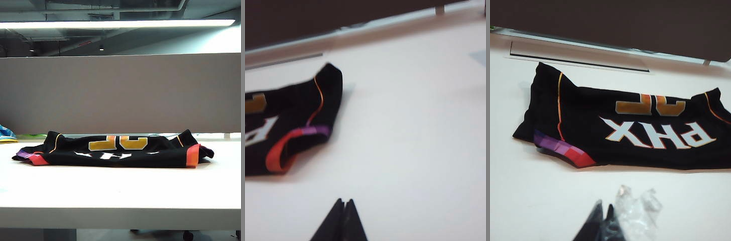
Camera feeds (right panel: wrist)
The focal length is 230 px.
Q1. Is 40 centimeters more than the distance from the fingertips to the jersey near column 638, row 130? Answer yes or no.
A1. yes

